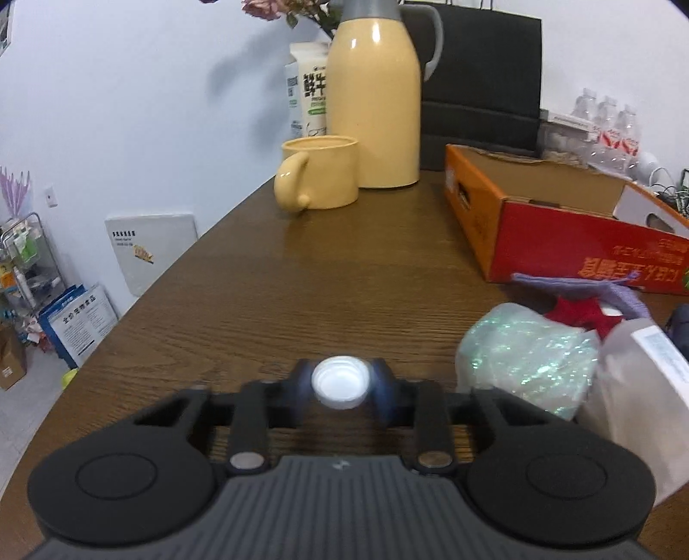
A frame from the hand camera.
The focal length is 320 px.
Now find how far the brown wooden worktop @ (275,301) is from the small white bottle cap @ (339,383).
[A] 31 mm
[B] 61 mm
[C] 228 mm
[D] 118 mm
D
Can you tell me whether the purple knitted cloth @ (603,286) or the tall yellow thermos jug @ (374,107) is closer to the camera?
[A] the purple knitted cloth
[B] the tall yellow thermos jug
A
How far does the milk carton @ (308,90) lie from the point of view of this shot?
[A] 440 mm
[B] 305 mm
A
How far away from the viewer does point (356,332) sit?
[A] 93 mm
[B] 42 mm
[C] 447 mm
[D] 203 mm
D
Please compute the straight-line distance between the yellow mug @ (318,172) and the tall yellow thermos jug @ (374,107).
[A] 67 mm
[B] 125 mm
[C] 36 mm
B
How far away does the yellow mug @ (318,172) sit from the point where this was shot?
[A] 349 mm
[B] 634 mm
A
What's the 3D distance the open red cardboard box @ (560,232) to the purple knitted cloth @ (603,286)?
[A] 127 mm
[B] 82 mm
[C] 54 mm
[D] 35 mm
B
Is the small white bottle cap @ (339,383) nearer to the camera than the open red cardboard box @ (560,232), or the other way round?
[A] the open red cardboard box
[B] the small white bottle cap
B
